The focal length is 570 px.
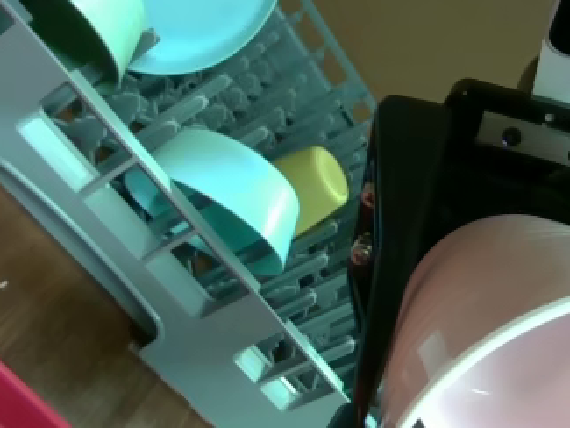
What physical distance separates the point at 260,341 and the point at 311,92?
0.426 meters

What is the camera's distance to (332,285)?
1.614 ft

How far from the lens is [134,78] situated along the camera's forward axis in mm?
505

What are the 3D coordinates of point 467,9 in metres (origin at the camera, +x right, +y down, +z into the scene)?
(0.245, -0.275, 0.741)

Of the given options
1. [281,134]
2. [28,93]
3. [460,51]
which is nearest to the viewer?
[28,93]

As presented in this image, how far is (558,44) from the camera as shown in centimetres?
13.4

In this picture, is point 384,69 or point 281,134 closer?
point 281,134

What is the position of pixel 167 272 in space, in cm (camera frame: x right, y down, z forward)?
(-7.0, 3.6, 36.2)

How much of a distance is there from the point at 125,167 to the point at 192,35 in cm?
15.8

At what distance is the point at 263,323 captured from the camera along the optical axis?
0.364 metres

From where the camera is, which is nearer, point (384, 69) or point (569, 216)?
point (569, 216)

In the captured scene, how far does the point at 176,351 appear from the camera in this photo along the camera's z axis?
1.266ft

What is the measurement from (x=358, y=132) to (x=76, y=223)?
44.7 cm

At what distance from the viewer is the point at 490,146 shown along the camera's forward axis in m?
0.149

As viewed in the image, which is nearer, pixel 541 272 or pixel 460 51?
pixel 541 272

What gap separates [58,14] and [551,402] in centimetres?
30.6

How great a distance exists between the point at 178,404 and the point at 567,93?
0.341m

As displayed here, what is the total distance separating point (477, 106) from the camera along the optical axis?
5.88 inches

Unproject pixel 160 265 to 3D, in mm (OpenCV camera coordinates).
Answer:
(-73, 32, 361)

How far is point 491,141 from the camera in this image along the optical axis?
148 mm

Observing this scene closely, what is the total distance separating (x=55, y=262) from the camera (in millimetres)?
382

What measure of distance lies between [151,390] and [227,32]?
262 mm

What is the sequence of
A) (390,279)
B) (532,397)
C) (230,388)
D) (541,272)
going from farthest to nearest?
(230,388) > (532,397) > (390,279) > (541,272)
